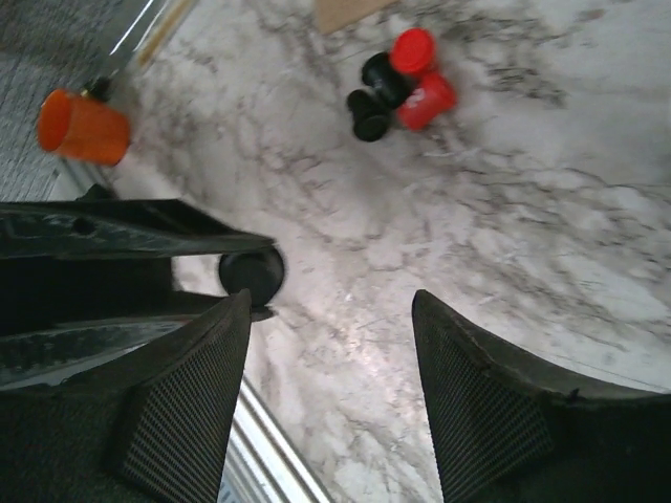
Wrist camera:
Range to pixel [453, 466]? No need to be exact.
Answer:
Somewhere near 10cm.
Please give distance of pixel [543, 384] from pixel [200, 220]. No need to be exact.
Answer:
18cm
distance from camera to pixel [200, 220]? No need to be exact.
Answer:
It's roughly 21cm from the lens.
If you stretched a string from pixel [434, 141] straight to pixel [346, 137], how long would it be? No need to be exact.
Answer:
About 9cm apart.
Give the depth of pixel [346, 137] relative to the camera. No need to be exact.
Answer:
Somewhere near 40cm.
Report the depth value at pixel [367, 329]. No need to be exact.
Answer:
37cm or so.
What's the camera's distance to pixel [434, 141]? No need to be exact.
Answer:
Somewhere near 36cm.
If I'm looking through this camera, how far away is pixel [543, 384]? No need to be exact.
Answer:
7cm.
